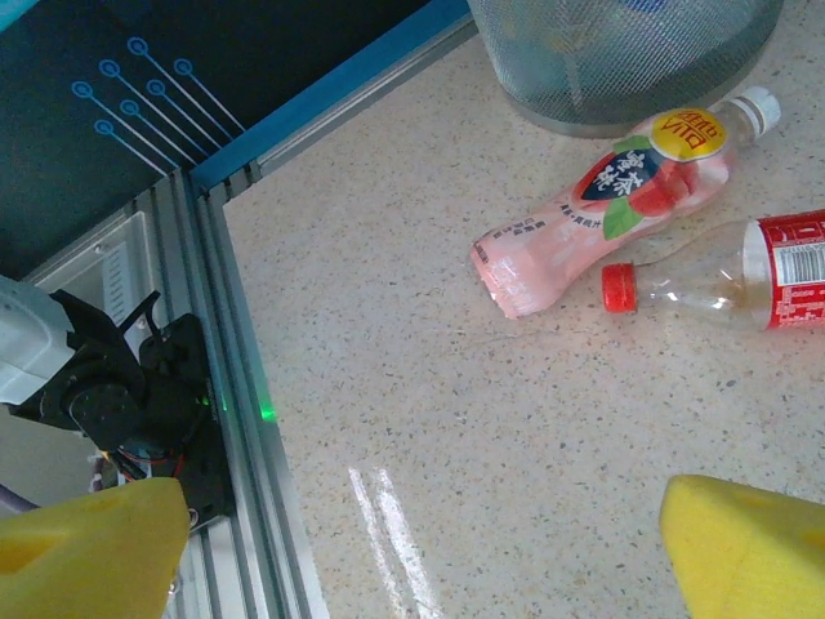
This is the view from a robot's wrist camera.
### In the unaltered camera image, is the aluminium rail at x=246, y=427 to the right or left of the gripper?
Left

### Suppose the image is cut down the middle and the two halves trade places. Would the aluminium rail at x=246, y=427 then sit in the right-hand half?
Yes

